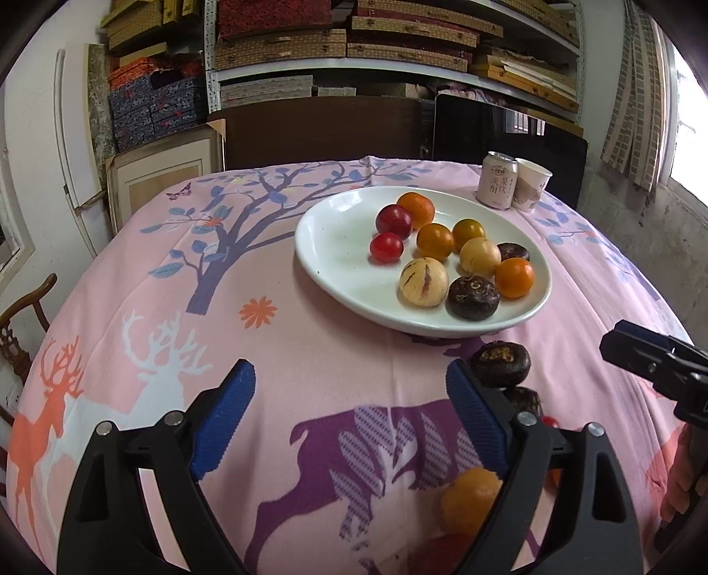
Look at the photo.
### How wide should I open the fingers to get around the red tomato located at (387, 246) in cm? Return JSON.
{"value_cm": 3.2}

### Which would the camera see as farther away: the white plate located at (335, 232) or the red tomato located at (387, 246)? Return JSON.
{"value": "white plate"}

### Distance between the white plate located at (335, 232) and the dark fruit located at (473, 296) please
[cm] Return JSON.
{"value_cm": 16.2}

